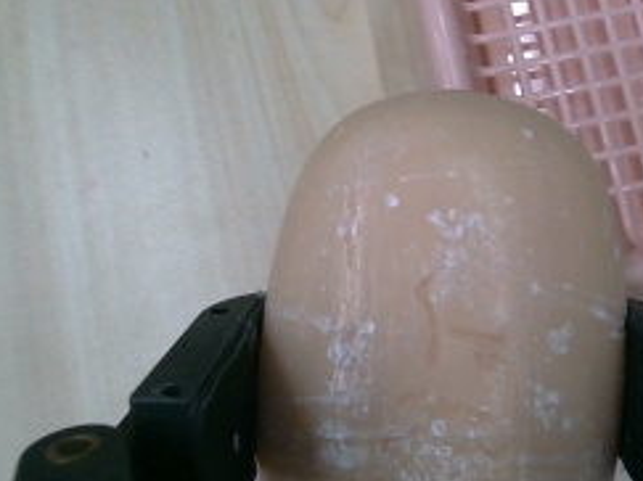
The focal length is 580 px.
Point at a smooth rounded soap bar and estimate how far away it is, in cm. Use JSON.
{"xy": [443, 336], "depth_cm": 7.4}
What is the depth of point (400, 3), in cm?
17.8
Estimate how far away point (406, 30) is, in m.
0.176
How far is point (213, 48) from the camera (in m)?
0.179
